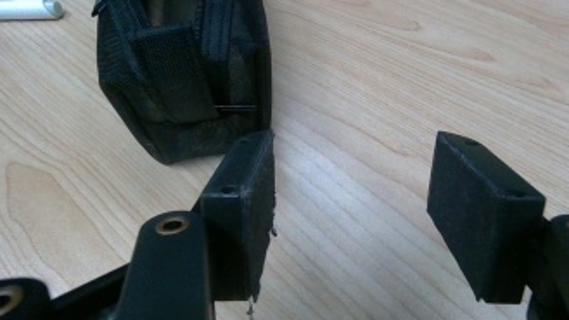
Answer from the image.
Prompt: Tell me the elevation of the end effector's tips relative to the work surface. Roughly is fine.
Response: 2 in

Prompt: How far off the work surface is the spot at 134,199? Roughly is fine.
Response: 0 in

